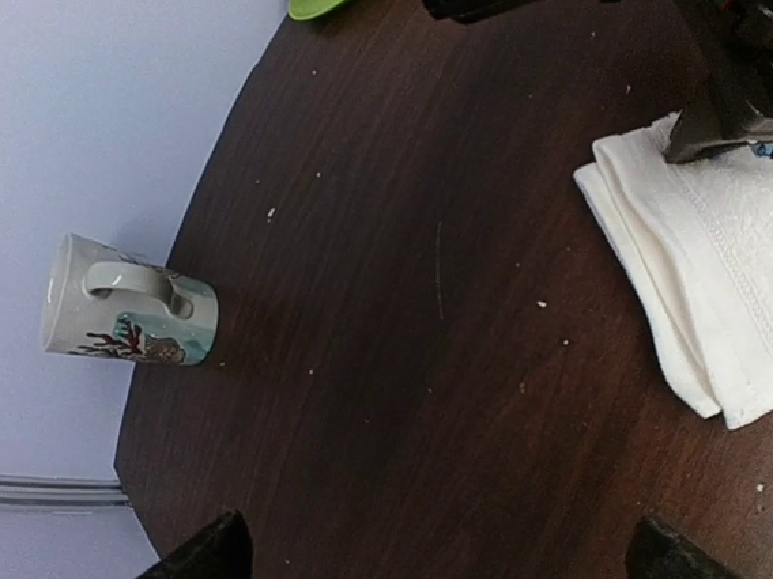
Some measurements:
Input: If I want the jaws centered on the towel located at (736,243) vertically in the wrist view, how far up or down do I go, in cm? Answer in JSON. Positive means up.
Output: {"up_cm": 4.6}
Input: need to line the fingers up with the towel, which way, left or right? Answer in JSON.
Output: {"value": "right"}
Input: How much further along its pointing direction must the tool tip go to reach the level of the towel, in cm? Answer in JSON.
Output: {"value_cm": 9.5}
